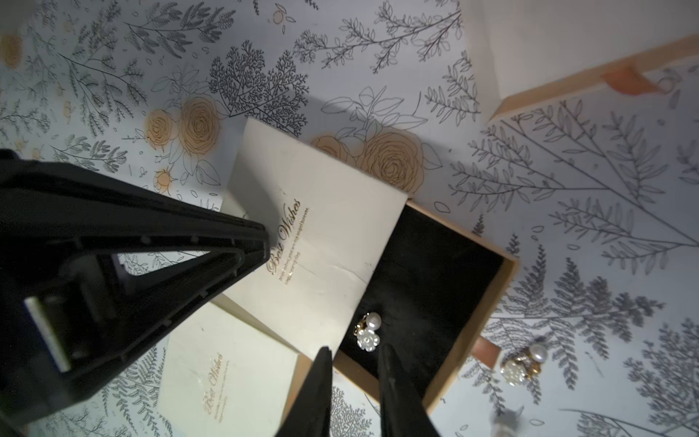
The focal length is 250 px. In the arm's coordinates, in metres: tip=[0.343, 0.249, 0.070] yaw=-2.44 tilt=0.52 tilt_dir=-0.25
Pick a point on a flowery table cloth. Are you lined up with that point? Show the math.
Flowery table cloth: at (134, 84)
Spot straight below the gripper: (374, 323)
Offset right in the image ≈ -0.211 m
Offset up in the image ≈ 0.149 m
Image right, in the arm's axes = (cos(yaw), sin(yaw)) = (cos(-2.44), sin(-2.44)) = (-0.764, -0.645)
Image up, in the arm's axes = (-sin(yaw), cos(yaw)) = (0.645, -0.764)
Move = offset right · image right + offset up · image up = -0.211 · (-0.764, -0.645) + 0.149 · (0.645, -0.764) = (0.257, 0.022) m
Target = tip + move = (0.343, 0.249) + (0.257, 0.022) = (0.600, 0.271) m
Length of the move = √(0.257² + 0.022²) = 0.258 m
Lined up (within 0.02 m)? 0.258 ≥ 0.02, so no
